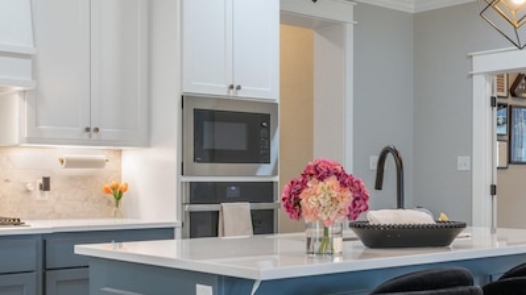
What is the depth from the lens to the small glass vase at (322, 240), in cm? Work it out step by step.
Edge pixels: (305, 238), (342, 238)
Physical size parallel to the image plane ≈ 12.1 cm
Size in the image = 342 − 305 = 37 px
Focal length ≈ 790 px
Distance = focal length × physical size / size in the image = 790 × 12.1 / 37 = 258.4 cm
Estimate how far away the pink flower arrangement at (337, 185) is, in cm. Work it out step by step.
Edge pixels: (280, 195), (369, 195)
Physical size parallel to the image plane ≈ 28.7 cm
Size in the image = 369 − 280 = 89 px
Distance = focal length × physical size / size in the image = 790 × 28.7 / 89 = 254.8 cm
